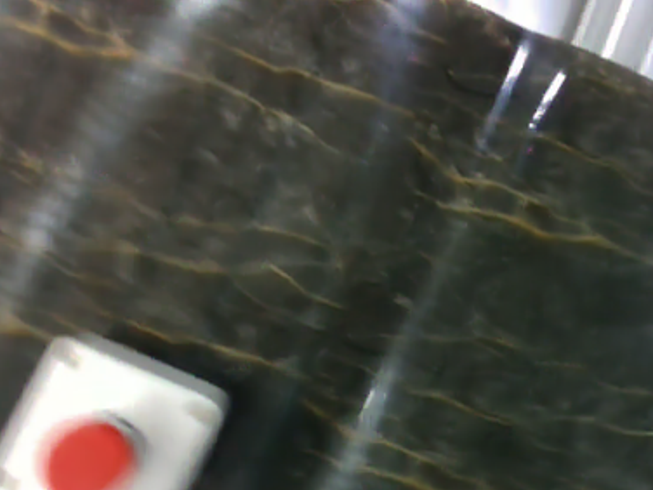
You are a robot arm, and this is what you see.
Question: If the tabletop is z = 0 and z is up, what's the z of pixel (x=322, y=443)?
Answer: about 0.00 m

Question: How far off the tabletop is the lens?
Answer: about 0.41 m

